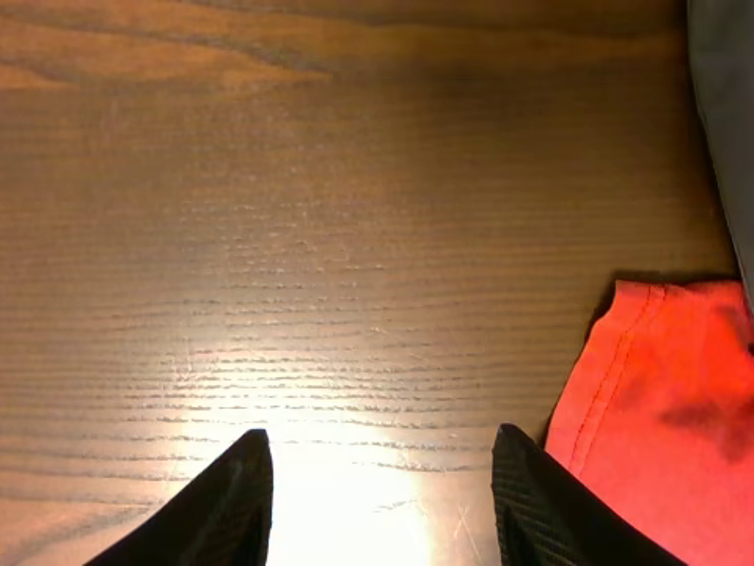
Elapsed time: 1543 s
Operator: Left or right of the gripper: the red garment at <666, 411>?
Robot: Right, judging by the image.
Operator: Robot, how far forward along the approach axis is the red garment at <666, 411> from your fingertips in cm?
Robot: 9.9 cm along the approach axis.
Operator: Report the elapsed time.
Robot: 1543 s
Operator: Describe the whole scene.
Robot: A pair of black gripper fingers reaches in from the bottom edge over a wooden table with a bright reflection on it. A piece of red fabric with a stitched edge lies at the lower right, and a smooth grey object is partly visible at the upper right.
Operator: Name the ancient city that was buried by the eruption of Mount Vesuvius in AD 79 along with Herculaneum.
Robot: The city was Pompeii.
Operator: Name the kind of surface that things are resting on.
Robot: A brown wooden tabletop
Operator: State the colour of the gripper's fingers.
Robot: Black
